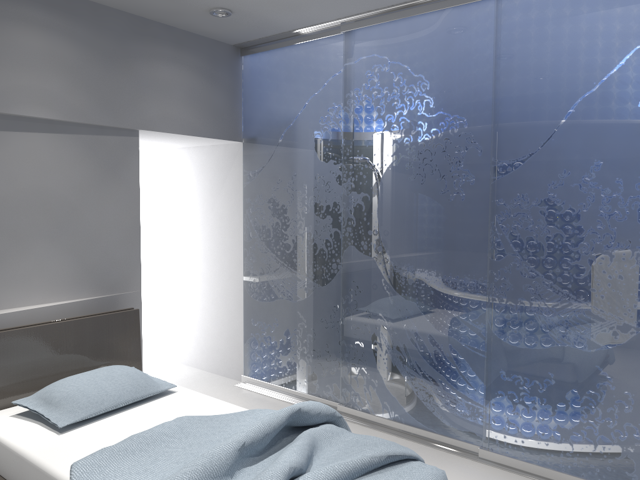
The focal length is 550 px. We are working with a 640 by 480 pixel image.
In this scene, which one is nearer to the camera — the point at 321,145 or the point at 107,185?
the point at 107,185

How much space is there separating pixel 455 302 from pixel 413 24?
174 cm

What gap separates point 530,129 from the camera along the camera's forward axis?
3.01 m

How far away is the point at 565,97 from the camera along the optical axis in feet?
9.48

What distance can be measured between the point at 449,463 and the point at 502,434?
13.9 inches

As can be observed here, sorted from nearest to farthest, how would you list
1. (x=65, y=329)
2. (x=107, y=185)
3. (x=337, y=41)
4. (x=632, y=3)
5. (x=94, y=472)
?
1. (x=94, y=472)
2. (x=632, y=3)
3. (x=65, y=329)
4. (x=107, y=185)
5. (x=337, y=41)

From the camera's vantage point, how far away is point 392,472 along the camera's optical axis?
7.23ft

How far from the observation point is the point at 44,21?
3.20 metres

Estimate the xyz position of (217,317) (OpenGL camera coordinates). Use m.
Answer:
(-0.89, -0.68, -4.82)

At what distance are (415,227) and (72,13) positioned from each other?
8.07ft

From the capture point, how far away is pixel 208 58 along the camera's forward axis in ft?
13.7

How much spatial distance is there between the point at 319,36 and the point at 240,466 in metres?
2.94

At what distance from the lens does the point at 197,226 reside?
194 inches

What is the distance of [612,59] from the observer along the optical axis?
2743 mm

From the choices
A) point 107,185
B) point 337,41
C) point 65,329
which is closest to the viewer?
point 65,329

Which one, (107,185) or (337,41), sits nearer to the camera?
(107,185)

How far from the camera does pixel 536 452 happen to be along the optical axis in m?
3.08

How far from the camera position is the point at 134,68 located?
369 centimetres

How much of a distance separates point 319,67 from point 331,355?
6.78ft

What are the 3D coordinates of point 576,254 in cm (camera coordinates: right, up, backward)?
(134, -8, -289)

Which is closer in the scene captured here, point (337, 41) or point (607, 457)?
point (607, 457)

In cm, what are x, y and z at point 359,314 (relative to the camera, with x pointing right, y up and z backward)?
(27, -51, -382)

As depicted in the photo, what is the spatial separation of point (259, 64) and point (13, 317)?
8.22ft
